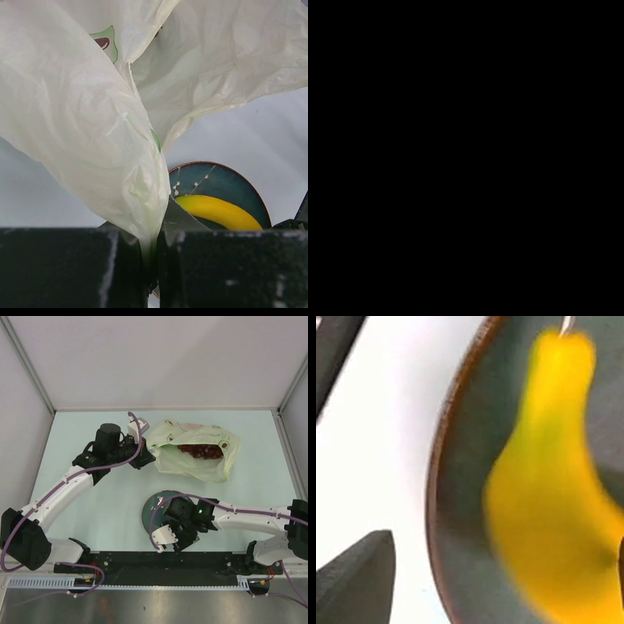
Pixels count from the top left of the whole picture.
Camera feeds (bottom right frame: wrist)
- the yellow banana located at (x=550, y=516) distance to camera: 6.5 inches.
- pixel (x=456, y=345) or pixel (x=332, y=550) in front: Pixel (x=456, y=345).
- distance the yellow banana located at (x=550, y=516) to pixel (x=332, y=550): 2.9 inches.
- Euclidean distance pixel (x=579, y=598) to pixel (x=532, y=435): 2.1 inches.
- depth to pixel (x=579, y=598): 6.9 inches.
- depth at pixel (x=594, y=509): 6.7 inches.
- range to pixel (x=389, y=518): 7.5 inches.
